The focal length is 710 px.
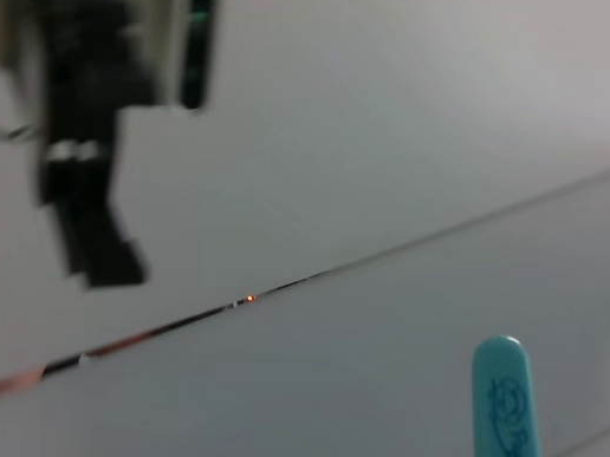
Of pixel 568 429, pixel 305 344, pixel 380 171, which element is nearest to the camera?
pixel 568 429

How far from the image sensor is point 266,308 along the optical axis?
2.865 ft

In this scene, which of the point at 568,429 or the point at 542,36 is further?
the point at 542,36

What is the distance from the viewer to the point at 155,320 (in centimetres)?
84.9

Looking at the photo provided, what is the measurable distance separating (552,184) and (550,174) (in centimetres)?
1.7

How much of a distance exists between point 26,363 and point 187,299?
18.4 cm

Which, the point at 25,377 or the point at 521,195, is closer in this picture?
the point at 25,377

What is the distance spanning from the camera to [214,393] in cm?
74.4

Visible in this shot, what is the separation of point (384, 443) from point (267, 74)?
420 mm

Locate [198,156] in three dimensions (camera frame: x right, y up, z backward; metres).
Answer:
(-0.120, 0.081, -0.810)

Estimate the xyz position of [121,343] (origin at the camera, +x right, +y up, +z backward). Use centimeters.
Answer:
(-21.2, -13.3, -84.2)

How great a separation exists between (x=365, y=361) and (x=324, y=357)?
1.84 inches

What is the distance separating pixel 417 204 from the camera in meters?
0.933

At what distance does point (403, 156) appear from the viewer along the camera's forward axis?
0.905 meters

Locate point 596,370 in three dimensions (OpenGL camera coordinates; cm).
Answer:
(27.9, -13.6, -67.9)

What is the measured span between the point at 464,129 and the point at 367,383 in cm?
38.2

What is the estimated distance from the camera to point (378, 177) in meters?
0.901

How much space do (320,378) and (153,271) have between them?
0.237m

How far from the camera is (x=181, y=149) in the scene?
802mm

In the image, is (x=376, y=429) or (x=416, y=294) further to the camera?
(x=416, y=294)

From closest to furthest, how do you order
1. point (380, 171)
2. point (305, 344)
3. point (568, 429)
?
point (568, 429), point (305, 344), point (380, 171)

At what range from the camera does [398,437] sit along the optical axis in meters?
0.643

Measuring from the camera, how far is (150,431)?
0.708 metres
